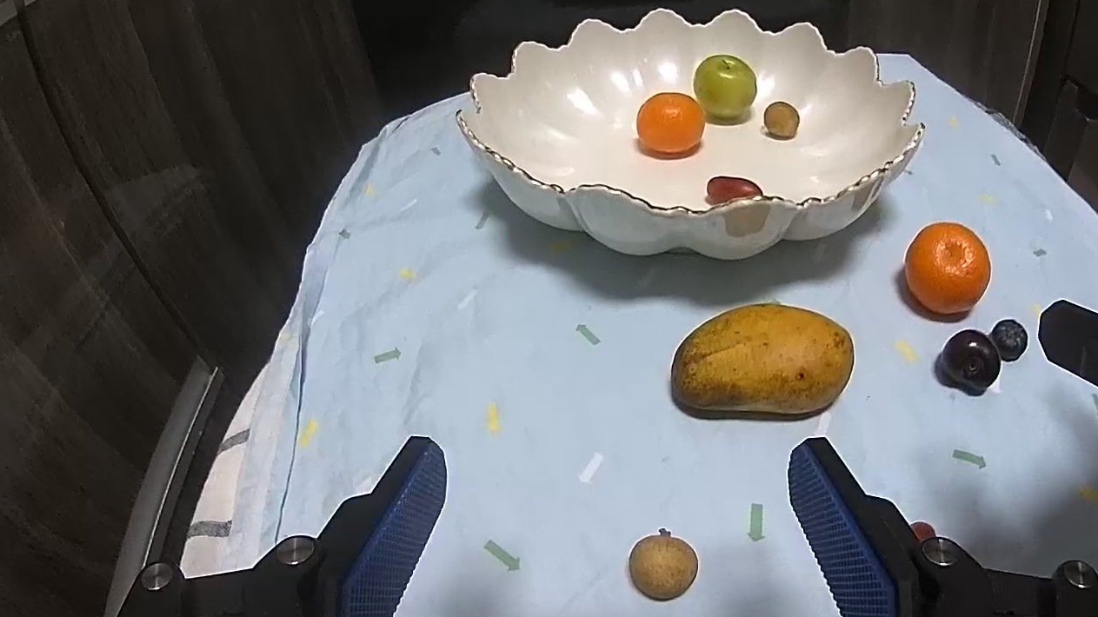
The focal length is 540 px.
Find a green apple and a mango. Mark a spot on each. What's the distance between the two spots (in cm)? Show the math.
Green apple: pixel (725, 82), depth ≈ 34.9 cm
Mango: pixel (759, 356), depth ≈ 19.9 cm
Difference across the image ≈ 17.8 cm
Depth difference = 34.9 − 19.9 = 15.0 cm
Distance = √(difference across the image² + depth difference²) = √(17.8² + 15.0²) = 23.3 cm
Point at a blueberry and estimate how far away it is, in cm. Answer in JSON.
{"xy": [971, 361], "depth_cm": 19.7}
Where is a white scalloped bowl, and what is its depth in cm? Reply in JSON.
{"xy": [551, 129], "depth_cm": 36.5}
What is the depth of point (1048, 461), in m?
0.170
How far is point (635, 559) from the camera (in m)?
0.162
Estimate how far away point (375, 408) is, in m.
0.229
